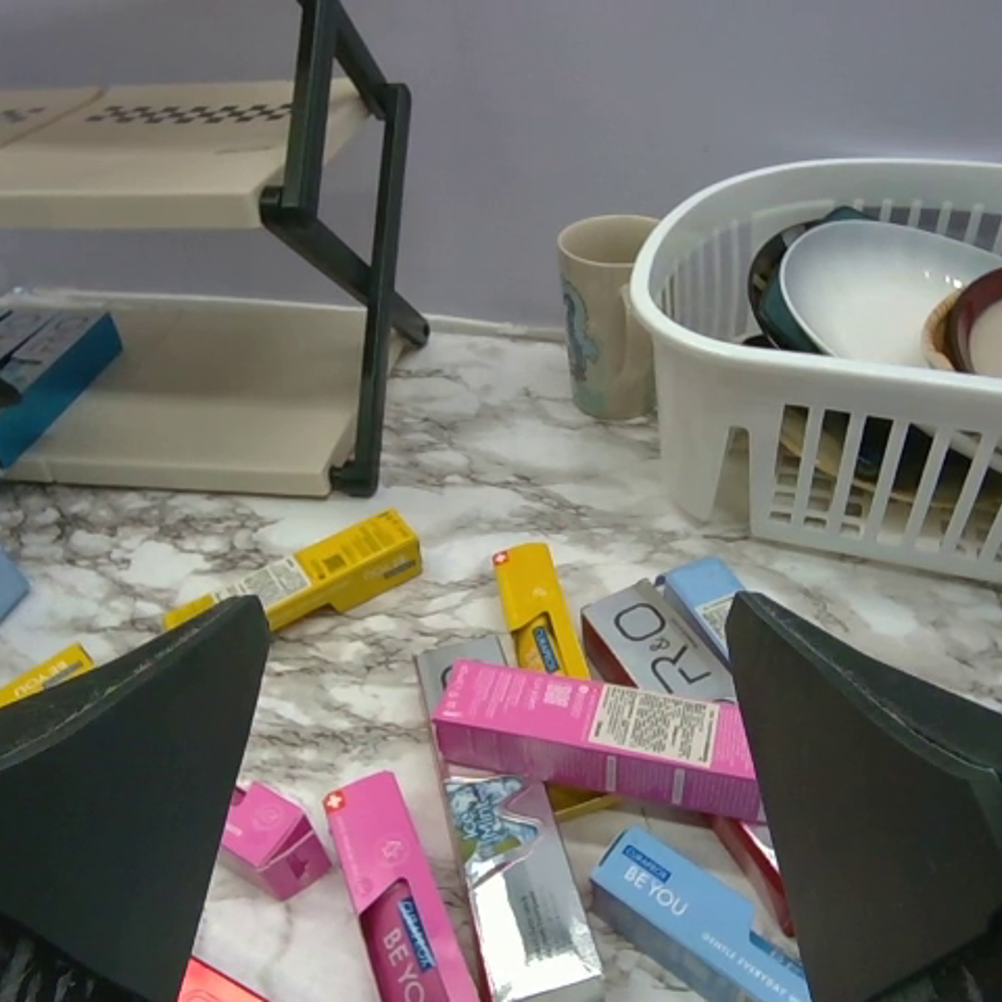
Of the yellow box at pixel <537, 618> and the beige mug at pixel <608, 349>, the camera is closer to the yellow box.
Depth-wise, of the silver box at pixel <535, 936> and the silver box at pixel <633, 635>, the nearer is the silver box at pixel <535, 936>.
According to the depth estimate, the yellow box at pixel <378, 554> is fifty-two centimetres from the camera.
